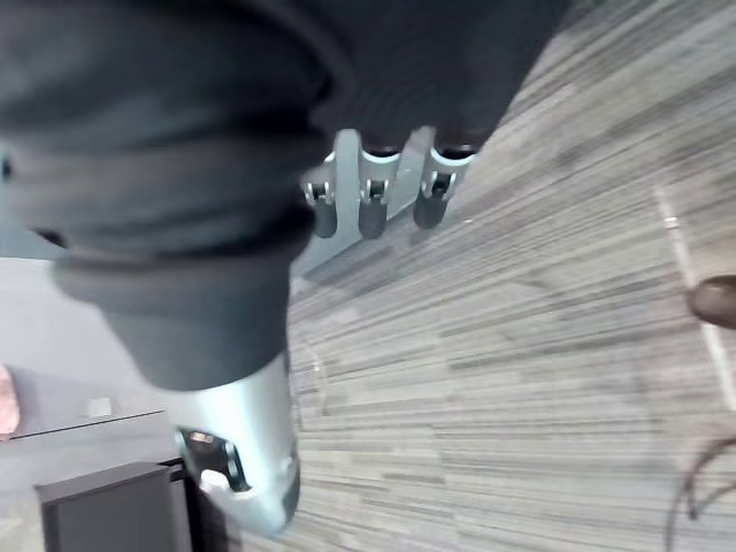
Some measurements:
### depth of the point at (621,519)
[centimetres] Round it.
approx. 50 centimetres

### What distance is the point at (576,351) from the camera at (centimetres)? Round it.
approx. 55 centimetres

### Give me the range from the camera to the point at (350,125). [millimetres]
approx. 62 millimetres

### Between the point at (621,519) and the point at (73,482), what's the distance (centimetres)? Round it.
approx. 163 centimetres

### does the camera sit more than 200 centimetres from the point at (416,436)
no

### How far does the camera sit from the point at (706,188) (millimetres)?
approx. 435 millimetres

